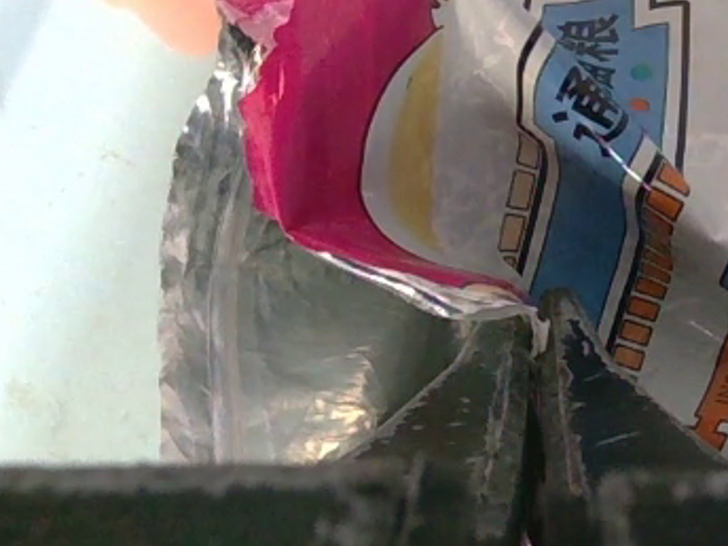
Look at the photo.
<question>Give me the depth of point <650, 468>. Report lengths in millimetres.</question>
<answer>Approximately 77 mm.</answer>
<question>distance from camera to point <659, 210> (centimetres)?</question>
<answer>The depth is 13.0 cm.</answer>
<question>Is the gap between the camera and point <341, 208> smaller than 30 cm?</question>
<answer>Yes.</answer>
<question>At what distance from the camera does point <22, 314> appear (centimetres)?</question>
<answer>The depth is 58.9 cm.</answer>
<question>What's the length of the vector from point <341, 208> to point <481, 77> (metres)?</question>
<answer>It comes to 0.029 m.</answer>
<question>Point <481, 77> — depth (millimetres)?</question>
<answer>It's 136 mm away.</answer>
